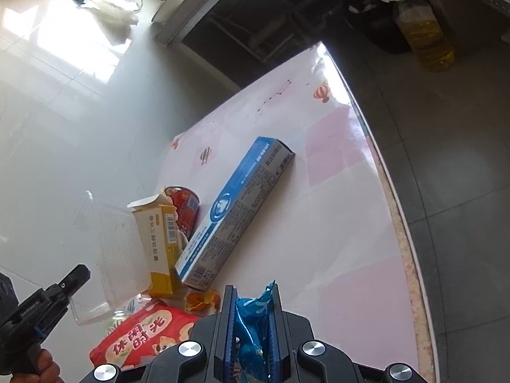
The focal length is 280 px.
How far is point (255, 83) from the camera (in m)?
0.547
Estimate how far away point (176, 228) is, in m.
0.366
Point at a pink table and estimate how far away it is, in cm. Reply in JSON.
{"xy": [338, 247], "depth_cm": 22.1}
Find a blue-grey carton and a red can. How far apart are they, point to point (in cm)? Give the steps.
Blue-grey carton: at (238, 210), depth ≈ 31.7 cm
Red can: at (184, 206), depth ≈ 42.3 cm
Gap across the image ≈ 9.2 cm
Depth gap = 42.3 − 31.7 = 10.6 cm
Distance = √(gap across the image² + depth gap²) = √(9.2² + 10.6²) = 14.0 cm
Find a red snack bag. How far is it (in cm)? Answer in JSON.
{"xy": [143, 338], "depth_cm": 29.4}
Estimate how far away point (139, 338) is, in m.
0.296
